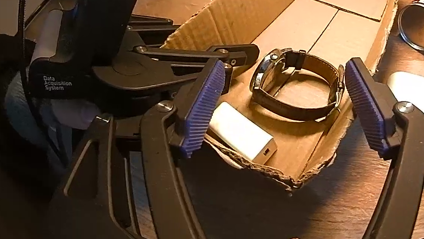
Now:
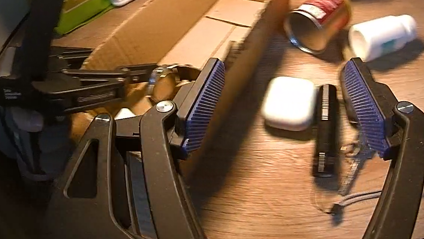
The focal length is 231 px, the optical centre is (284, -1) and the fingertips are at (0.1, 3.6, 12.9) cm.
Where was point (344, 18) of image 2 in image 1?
out of view
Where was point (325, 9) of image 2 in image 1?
out of view
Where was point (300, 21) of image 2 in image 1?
[417, 15]
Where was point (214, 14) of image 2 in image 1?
out of view
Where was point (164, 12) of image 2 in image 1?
out of view
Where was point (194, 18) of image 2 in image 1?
out of view
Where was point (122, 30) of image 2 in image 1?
[219, 1]
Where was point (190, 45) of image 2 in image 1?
[289, 27]
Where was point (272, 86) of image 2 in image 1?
[394, 81]
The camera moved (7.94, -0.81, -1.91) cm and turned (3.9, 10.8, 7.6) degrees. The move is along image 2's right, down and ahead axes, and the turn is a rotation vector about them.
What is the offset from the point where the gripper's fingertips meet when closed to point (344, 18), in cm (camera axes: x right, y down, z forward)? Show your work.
Same point in image 1: out of view, so can't triangulate
Depth ≈ 25.5 cm
Right of the camera ≈ 6.9 cm
Down from the camera ≈ 2.2 cm
Offset = (right, down, depth) - fingertips = (6.9, 2.2, 25.5) - (0.1, 3.6, 12.9) = (6.8, -1.4, 12.6) cm
Between the fingers? no
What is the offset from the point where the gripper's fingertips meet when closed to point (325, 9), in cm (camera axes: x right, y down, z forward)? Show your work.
Same point in image 1: out of view, so can't triangulate
Depth ≈ 24.2 cm
Right of the camera = (x - centre x) × depth / focal length = (325 - 284) × 24.2 / 231 = 4.3 cm
Down from the camera = (y - centre y) × depth / focal length = (9 - (-1)) × 24.2 / 231 = 1.0 cm
Offset = (right, down, depth) - fingertips = (4.3, 1.0, 24.2) - (0.1, 3.6, 12.9) = (4.2, -2.6, 11.3) cm
Between the fingers? no
